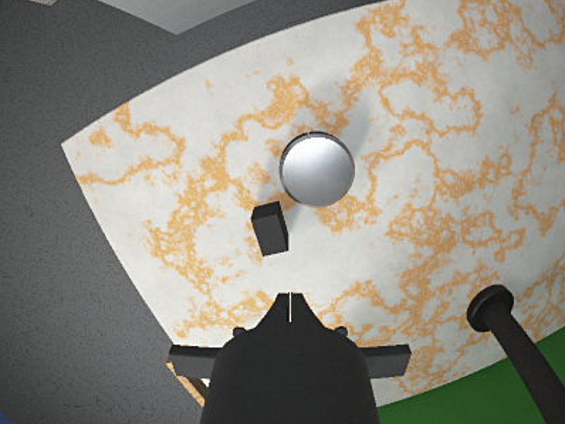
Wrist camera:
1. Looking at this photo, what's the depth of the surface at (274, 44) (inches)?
13.1 inches.
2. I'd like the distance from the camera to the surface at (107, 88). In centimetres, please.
120.2 centimetres.
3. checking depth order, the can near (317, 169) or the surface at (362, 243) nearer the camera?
The can near (317, 169).
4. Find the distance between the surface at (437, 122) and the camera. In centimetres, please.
35.9 centimetres.
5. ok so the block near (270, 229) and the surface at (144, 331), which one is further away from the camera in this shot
The surface at (144, 331).
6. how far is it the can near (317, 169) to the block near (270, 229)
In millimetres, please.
85 millimetres.
